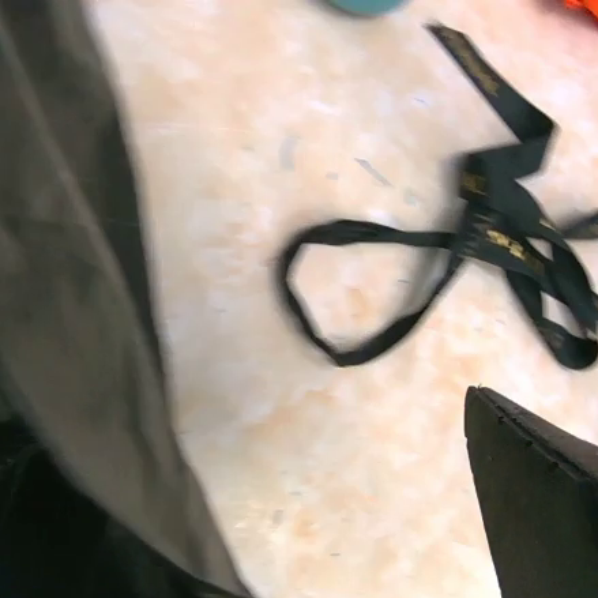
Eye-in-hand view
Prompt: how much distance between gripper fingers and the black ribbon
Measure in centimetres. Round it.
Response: Approximately 25 centimetres.

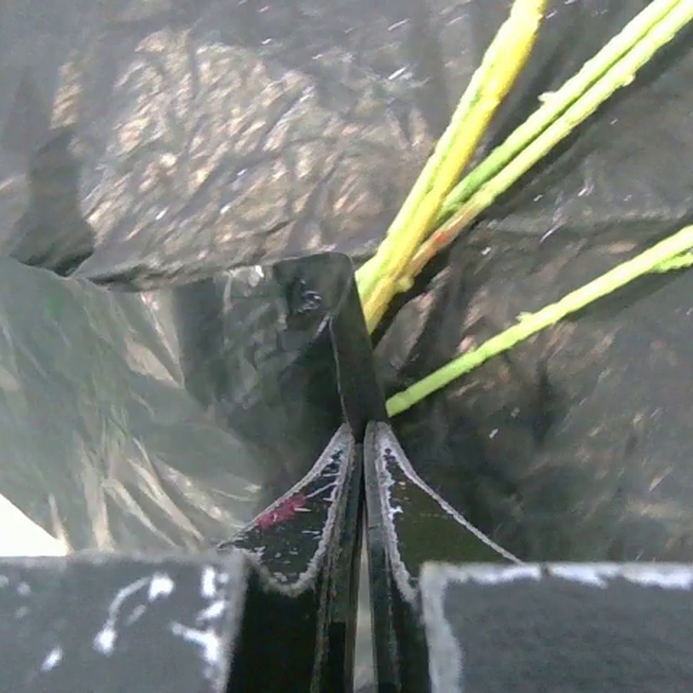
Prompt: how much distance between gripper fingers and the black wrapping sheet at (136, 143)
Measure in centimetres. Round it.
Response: Approximately 15 centimetres.

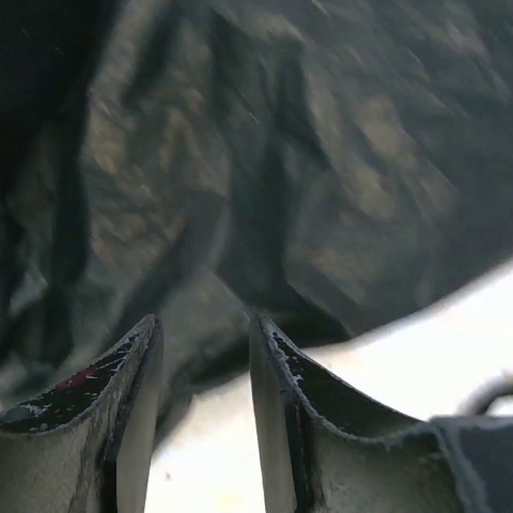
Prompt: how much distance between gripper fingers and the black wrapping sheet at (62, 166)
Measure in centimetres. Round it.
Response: Approximately 12 centimetres.

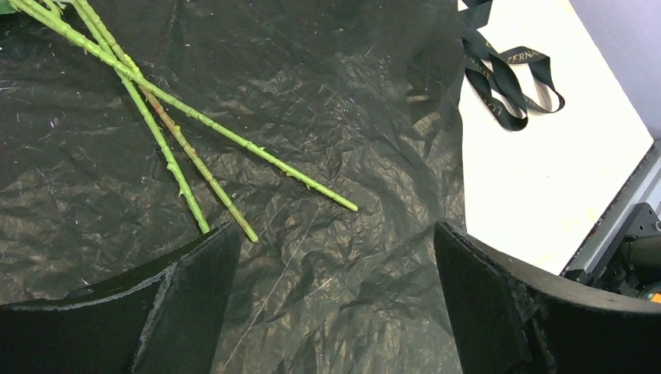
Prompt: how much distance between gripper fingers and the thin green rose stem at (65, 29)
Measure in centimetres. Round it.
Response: Approximately 20 centimetres.

